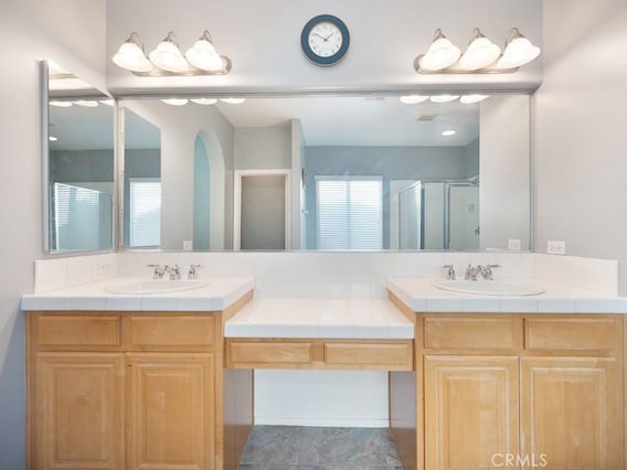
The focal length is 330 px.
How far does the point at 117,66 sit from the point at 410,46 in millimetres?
1716

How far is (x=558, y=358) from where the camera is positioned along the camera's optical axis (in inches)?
52.1

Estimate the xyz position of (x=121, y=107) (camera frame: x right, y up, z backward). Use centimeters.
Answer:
(-118, 79, -202)

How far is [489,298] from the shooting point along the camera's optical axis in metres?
1.33

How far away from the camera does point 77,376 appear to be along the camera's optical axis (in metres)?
1.40

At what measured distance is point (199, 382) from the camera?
54.2 inches

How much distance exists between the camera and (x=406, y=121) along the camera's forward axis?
6.39 feet

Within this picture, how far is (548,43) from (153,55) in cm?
218

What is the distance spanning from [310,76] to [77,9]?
127cm

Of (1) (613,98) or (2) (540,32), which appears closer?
(1) (613,98)

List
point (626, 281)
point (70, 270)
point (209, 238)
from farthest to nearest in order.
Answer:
1. point (209, 238)
2. point (70, 270)
3. point (626, 281)

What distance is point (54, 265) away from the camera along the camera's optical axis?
156 centimetres

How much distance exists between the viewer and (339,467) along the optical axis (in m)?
1.68

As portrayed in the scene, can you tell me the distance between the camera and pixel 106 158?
1.91 m

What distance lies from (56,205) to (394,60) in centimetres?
193

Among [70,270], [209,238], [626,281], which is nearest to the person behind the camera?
[626,281]

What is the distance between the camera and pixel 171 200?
6.69 ft

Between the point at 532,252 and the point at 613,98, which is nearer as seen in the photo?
the point at 613,98

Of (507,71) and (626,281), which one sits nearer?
(626,281)

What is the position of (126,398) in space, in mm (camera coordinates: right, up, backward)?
(-791, -694, -1390)

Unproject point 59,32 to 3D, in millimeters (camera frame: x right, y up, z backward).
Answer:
(-1246, 993, -1614)

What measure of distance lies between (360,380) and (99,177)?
1947 millimetres

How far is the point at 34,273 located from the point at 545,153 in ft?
8.72
